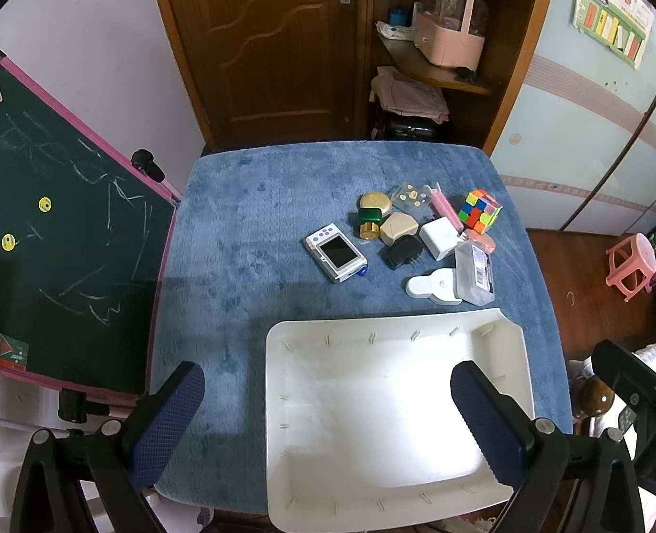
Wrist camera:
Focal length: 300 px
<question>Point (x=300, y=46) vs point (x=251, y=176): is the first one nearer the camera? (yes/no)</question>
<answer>No</answer>
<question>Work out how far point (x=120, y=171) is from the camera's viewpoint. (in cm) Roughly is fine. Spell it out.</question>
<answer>Fifty-two centimetres</answer>
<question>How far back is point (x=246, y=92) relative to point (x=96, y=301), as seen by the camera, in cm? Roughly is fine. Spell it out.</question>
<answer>Eighty-five centimetres</answer>
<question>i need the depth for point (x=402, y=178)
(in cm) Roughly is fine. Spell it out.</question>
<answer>Fifty-four centimetres</answer>
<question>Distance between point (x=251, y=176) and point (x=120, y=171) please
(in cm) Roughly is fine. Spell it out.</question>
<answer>Thirty-two centimetres</answer>
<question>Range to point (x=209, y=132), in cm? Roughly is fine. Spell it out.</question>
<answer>One hundred forty-six centimetres</answer>
